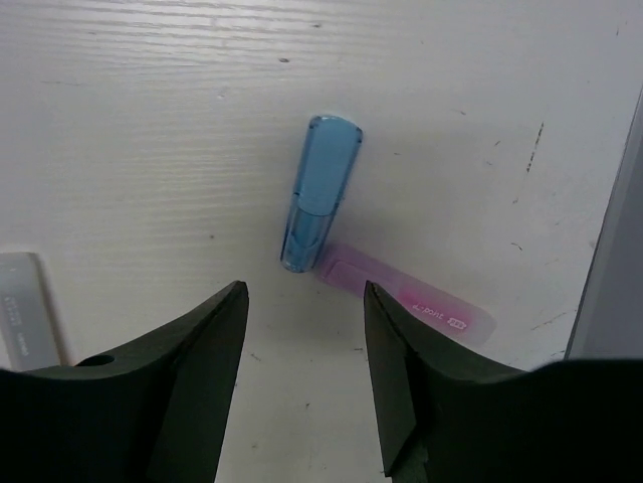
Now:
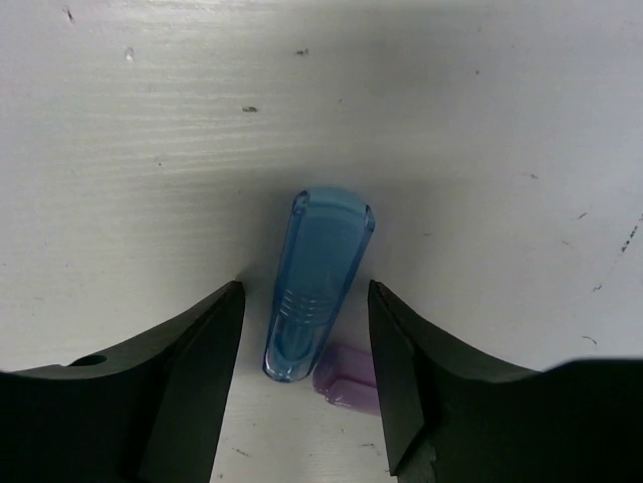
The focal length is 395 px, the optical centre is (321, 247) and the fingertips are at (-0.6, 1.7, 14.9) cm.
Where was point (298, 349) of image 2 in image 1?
[309, 237]
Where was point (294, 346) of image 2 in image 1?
[306, 234]
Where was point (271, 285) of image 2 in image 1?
[289, 193]
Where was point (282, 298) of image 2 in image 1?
[299, 195]
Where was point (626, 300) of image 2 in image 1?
[536, 212]
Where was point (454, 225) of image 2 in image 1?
[414, 148]
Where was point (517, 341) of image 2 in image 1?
[463, 245]
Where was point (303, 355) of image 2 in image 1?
[312, 243]
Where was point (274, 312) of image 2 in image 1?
[293, 208]
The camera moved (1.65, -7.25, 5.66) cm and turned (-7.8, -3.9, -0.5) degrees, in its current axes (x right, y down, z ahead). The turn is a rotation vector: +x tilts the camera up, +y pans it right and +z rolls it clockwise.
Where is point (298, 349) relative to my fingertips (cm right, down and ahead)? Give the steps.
In image 1: (309, 237)
Lens distortion: small
Without the rotation = (309, 237) rotated by (7.8, 3.9, 0.5) degrees = (336, 183)
Shift in y = 183 - 349 = -166 px
Pixels from centre = 183 - 247 = -64 px
Depth = (focal length × move down - pixels from centre × move ahead) / shift = (395 × (-7.25) - (-64) × 5.66) / (-166) = (-2863.75 - (-362.24)) / (-166) = -2501.51 / (-166) = 15.1 cm
Right of the camera = (x - centre x) × depth / focal length = (298 - 321) × 15.1 / 395 = -0.9 cm
Down from the camera = (y - centre y) × depth / focal length = (349 - 247) × 15.1 / 395 = 3.9 cm
Offset = (right, down, depth) - fingertips = (-0.9, 3.9, 15.1) - (-0.6, 1.7, 14.9) = (-0.3, 2.2, 0.2) cm
Between the fingers? maybe
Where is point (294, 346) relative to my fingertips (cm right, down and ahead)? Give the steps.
In image 1: (306, 234)
Lens distortion: small
Without the rotation = (306, 234) rotated by (7.8, 3.9, 0.5) degrees = (333, 180)
Shift in y = 180 - 346 = -166 px
Pixels from centre = 180 - 247 = -67 px
Depth = (focal length × move down - pixels from centre × move ahead) / shift = (395 × (-7.25) - (-67) × 5.66) / (-166) = (-2863.75 - (-379.22)) / (-166) = -2484.53 / (-166) = 15.0 cm
Right of the camera = (x - centre x) × depth / focal length = (294 - 321) × 15.0 / 395 = -1.0 cm
Down from the camera = (y - centre y) × depth / focal length = (346 - 247) × 15.0 / 395 = 3.8 cm
Offset = (right, down, depth) - fingertips = (-1.0, 3.8, 15.0) - (-0.6, 1.7, 14.9) = (-0.4, 2.1, 0.1) cm
Between the fingers? maybe
